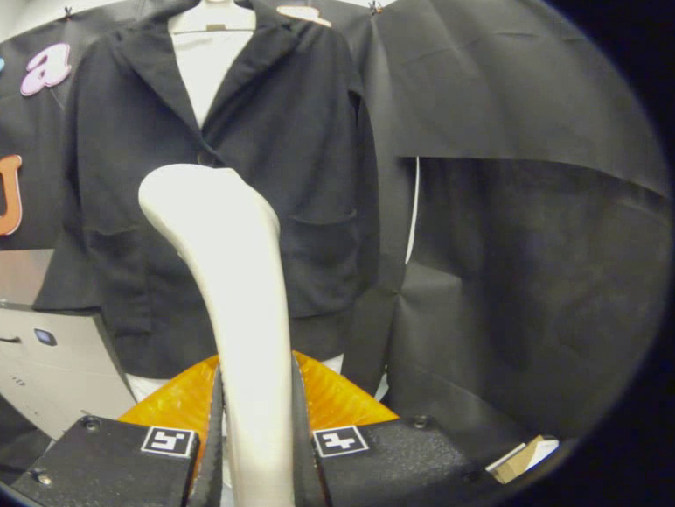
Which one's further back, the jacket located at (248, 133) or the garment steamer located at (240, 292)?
The jacket

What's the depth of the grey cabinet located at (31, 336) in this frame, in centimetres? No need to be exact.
23 cm

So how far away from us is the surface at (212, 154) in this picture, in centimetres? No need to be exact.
27 cm

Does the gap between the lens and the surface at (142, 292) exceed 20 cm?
Yep

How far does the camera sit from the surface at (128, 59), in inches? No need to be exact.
8 in

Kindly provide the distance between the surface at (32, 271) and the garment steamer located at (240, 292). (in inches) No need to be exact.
24 in

